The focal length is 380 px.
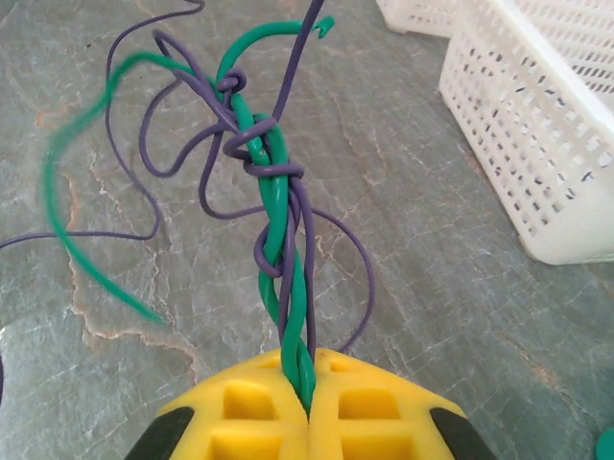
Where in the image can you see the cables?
[278,191]

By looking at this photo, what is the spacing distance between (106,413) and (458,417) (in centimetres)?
14.4

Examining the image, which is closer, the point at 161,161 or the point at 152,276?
the point at 152,276

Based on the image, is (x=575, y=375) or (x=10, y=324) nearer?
(x=10, y=324)

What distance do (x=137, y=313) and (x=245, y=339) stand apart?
0.051 meters

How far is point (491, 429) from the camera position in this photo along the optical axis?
185 millimetres

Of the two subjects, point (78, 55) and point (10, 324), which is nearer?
point (10, 324)

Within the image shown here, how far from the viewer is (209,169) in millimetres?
224

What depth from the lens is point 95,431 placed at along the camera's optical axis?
14.5cm

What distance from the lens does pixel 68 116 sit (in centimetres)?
22.6

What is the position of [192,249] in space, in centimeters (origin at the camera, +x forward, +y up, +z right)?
(19.8, -1.2, -6.3)

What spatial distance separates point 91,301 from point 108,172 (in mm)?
78

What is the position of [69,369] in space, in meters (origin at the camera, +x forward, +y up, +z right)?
(0.154, -0.059, -0.100)

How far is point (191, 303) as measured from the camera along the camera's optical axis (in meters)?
0.182

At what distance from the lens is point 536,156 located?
0.746ft

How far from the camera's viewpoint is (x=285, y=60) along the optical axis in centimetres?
31.5

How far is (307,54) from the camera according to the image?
330 mm

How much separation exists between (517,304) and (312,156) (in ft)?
0.537
